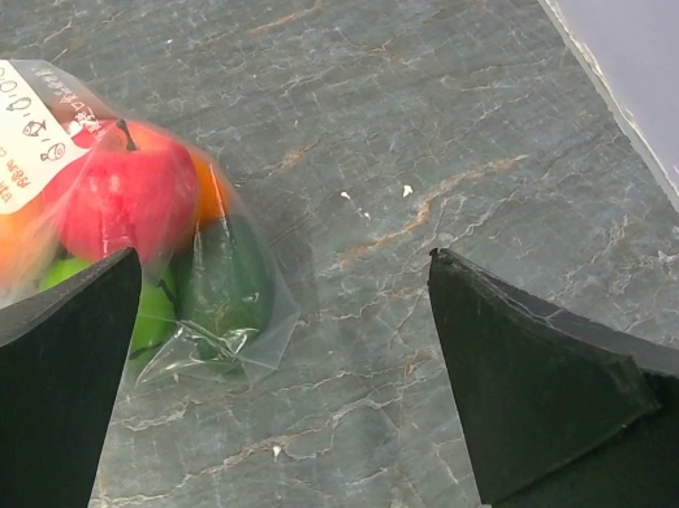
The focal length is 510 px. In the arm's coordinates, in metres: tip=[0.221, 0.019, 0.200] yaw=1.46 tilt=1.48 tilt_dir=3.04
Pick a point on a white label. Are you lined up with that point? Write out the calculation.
White label: pixel (9, 144)
Where the gripper would land, going straight down: (317, 399)
Offset right in the picture ≈ -0.143 m
Offset up in the picture ≈ 0.094 m
Picture right, in the arm's axes = (cos(yaw), sin(yaw)) = (cos(1.46), sin(1.46)) = (0.111, 0.994)
Picture up, in the arm's axes = (-sin(yaw), cos(yaw)) = (-0.994, 0.111)
Move = offset right · picture right + offset up · picture up = -0.143 · (0.111, 0.994) + 0.094 · (-0.994, 0.111) = (-0.109, -0.132) m
Goal = tip + move = (0.221, 0.019) + (-0.109, -0.132) = (0.112, -0.113) m
Distance to move = √((-0.109)² + (-0.132)²) = 0.171 m
Lined up (within 0.02 m)? 0.171 ≥ 0.02, so no
